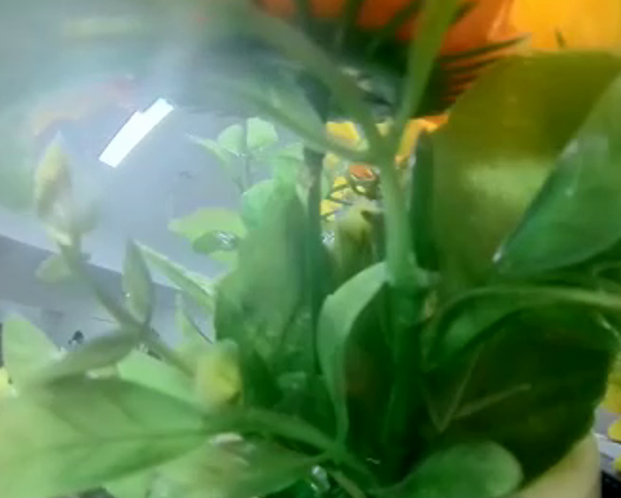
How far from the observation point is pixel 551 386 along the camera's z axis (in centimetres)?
10.3

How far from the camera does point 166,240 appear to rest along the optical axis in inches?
172.51

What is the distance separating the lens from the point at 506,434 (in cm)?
10.8

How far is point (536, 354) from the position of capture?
0.364 feet
